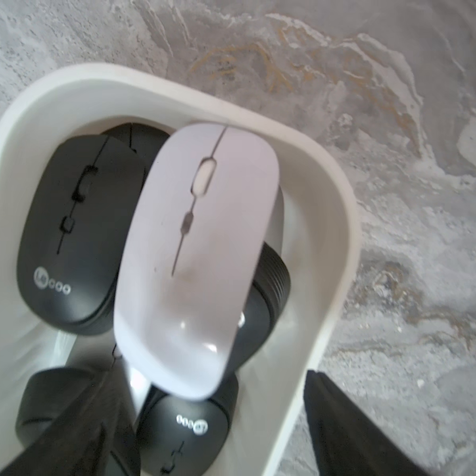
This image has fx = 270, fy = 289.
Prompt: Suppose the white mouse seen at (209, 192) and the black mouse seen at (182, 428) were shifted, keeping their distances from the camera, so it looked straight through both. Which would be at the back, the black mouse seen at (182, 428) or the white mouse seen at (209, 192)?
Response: The black mouse

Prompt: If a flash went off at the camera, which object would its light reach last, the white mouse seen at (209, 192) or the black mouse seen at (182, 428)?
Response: The black mouse

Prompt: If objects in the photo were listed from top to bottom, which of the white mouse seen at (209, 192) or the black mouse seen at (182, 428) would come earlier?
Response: The white mouse

